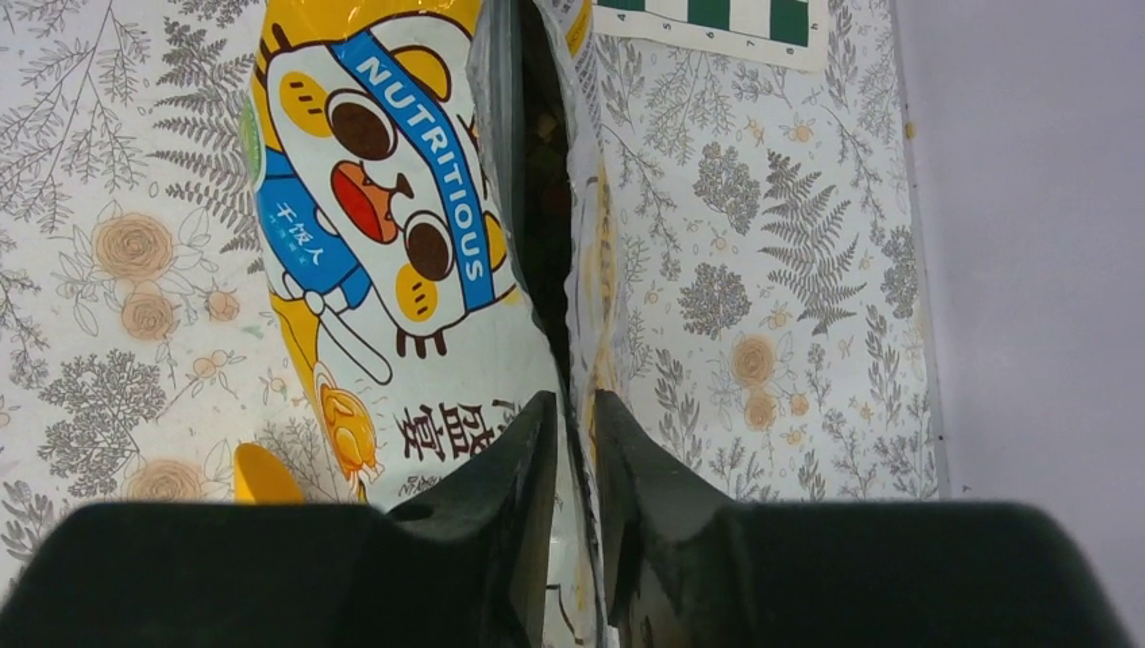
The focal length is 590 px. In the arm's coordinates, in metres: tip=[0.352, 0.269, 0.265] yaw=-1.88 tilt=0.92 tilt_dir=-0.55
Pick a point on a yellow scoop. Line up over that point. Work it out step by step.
Yellow scoop: at (263, 479)
Going straight down, the gripper lands at: (522, 382)
Error right in the image: about -0.115 m
Error up in the image: about -0.063 m
Image right, in the arm's axes = (cos(yaw), sin(yaw)) = (cos(-1.88), sin(-1.88)) = (-0.304, -0.953)
Image up, in the arm's axes = (-sin(yaw), cos(yaw)) = (0.953, -0.304)
Move = error right * image right + error up * image up = -0.115 * (-0.304, -0.953) + (-0.063) * (0.953, -0.304) = (-0.025, 0.129) m
New position = tip + move = (0.352, 0.269) + (-0.025, 0.129) = (0.327, 0.398) m
Length of the move = sqrt((-0.025)^2 + 0.129^2) = 0.131 m
Lined up before the move (within 0.02 m)? 0.131 >= 0.02, so no
